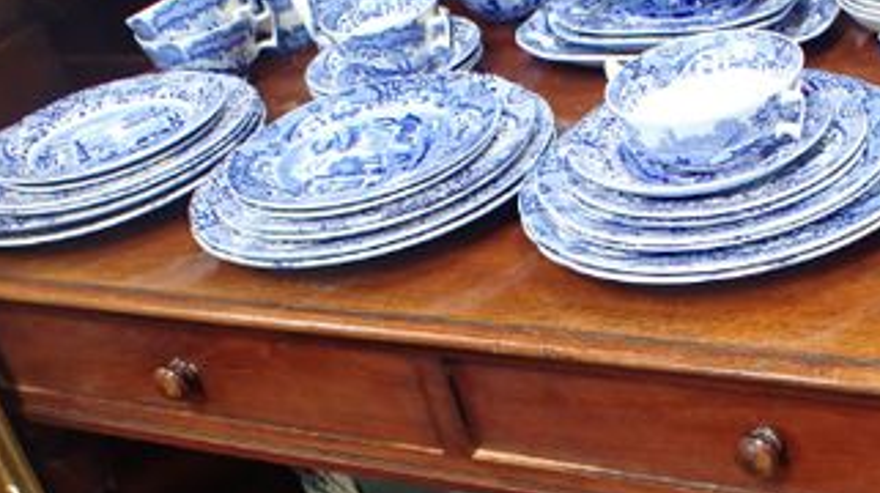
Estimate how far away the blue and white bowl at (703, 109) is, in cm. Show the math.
Edge pixels: (604, 98), (804, 98)
Physical span ≈ 12.4 cm
Span in pixels = 804 - 604 = 200 px
Focal length ≈ 1490 px
Distance from the camera = focal length · physical span / span in pixels = 1490 · 12.4 / 200 = 92.4 cm
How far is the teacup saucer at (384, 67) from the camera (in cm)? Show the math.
Edge pixels: (305, 72), (482, 39)
Physical span ≈ 14.5 cm
Span in pixels = √((482 - 305)² + (72 - 39)²) = 180 px
Distance from the camera = focal length · physical span / span in pixels = 1490 · 14.5 / 180 = 120.0 cm
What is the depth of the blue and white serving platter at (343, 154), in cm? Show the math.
Edge pixels: (220, 177), (501, 114)
Physical span ≈ 20.7 cm
Span in pixels = √((501 - 220)² + (177 - 114)²) = 288 px
Distance from the camera = focal length · physical span / span in pixels = 1490 · 20.7 / 288 = 107.1 cm
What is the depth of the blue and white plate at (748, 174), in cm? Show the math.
Edge pixels: (563, 163), (865, 112)
Physical span ≈ 18.8 cm
Span in pixels = √((865 - 563)² + (163 - 112)²) = 306 px
Distance from the camera = focal length · physical span / span in pixels = 1490 · 18.8 / 306 = 91.5 cm
